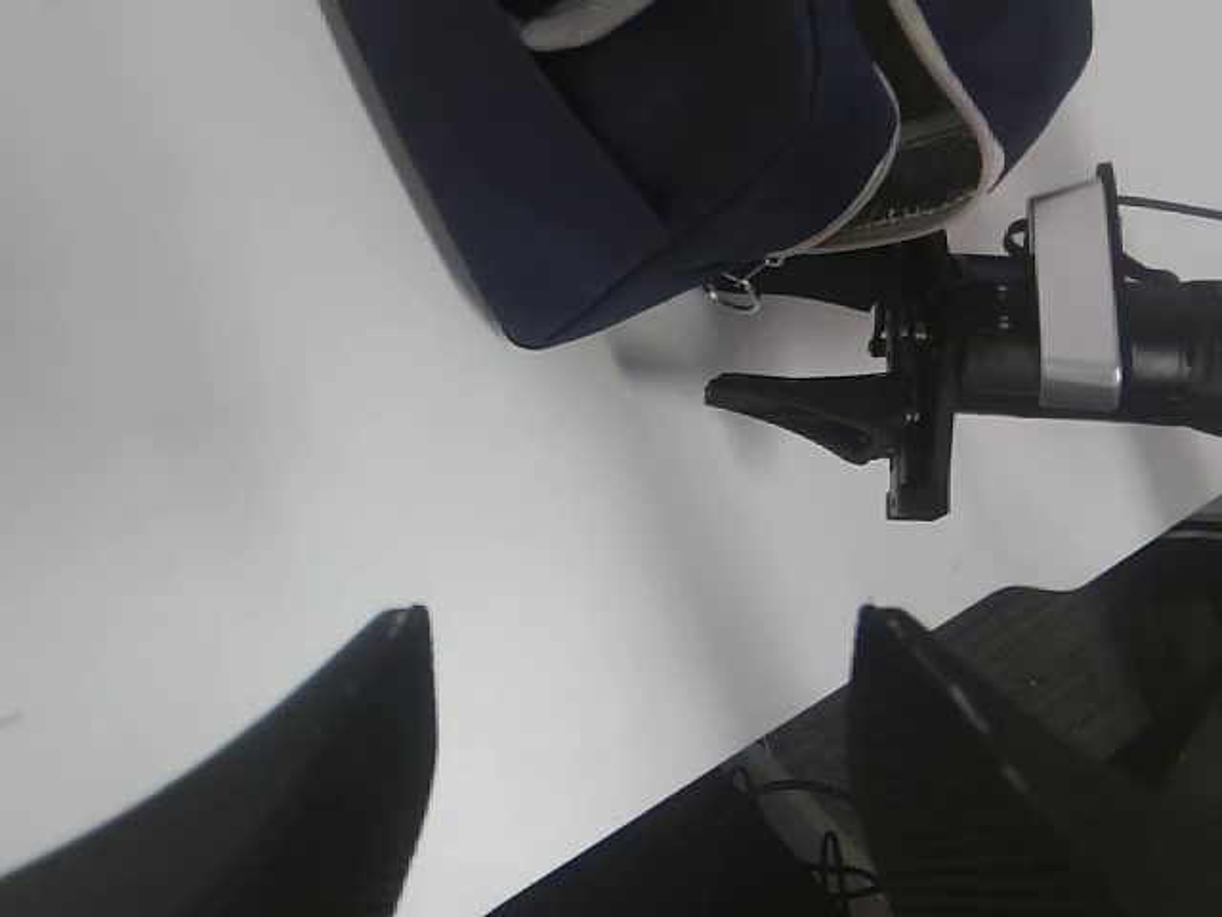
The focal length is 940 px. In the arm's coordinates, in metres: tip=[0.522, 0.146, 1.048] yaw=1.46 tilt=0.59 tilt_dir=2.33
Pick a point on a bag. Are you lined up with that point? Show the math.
Bag: at (604, 176)
Spot straight below the gripper: (341, 545)
Error right in the picture ~ 0.064 m
Error up in the picture ~ 0.125 m
Picture right, in the arm's axes = (cos(yaw), sin(yaw)) = (cos(1.46), sin(1.46)) = (0.111, 0.994)
Picture up, in the arm's axes = (-sin(yaw), cos(yaw)) = (-0.994, 0.111)
Move = error right * picture right + error up * picture up = 0.064 * (0.111, 0.994) + 0.125 * (-0.994, 0.111) = (-0.117, 0.077) m
Goal = tip + move = (0.522, 0.146) + (-0.117, 0.077) = (0.405, 0.223) m
Distance to move = sqrt((-0.117)**2 + 0.077**2) = 0.140 m
Lined up (within 0.02 m)? 0.140 >= 0.02, so no
